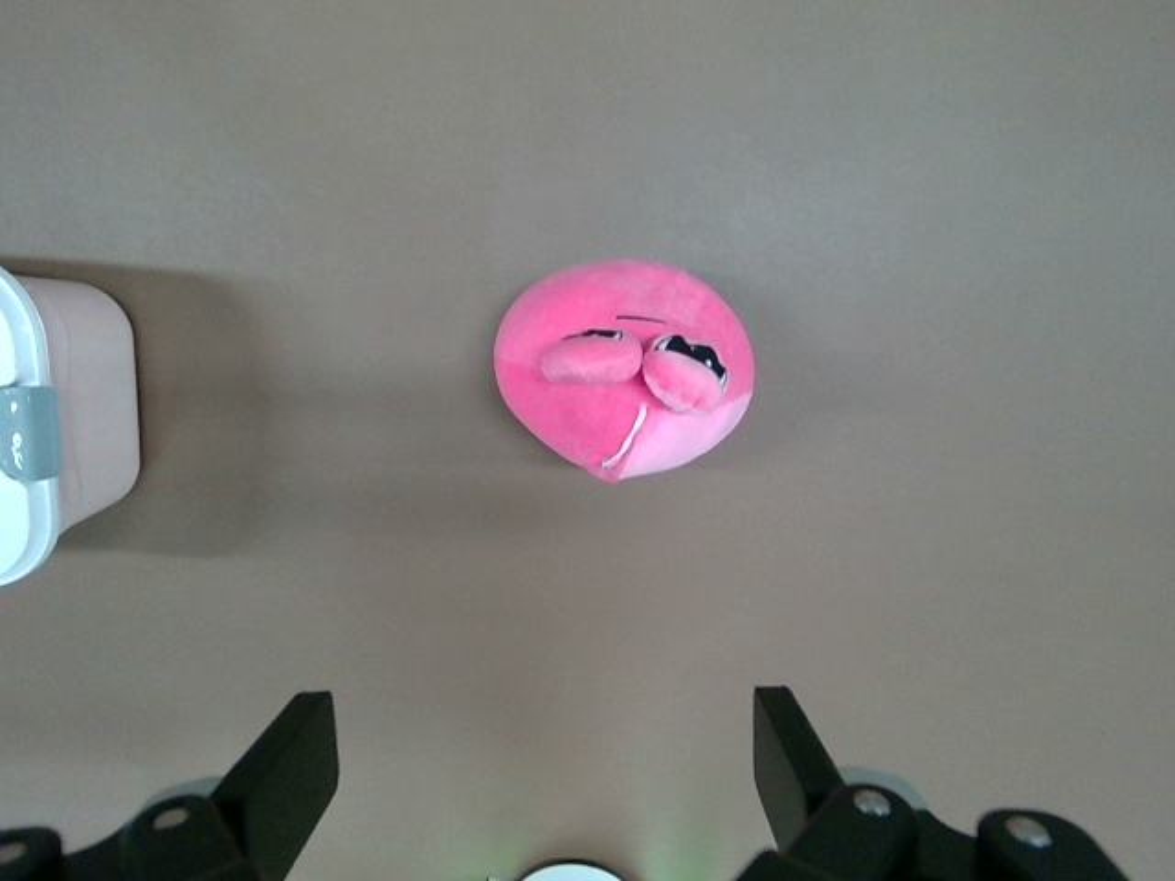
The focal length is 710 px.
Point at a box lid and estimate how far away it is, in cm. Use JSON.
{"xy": [30, 426], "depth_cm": 47.6}
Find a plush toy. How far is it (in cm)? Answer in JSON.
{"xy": [621, 358], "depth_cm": 42.0}
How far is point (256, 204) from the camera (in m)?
0.586
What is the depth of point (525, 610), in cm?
65.2
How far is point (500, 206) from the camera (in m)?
0.577
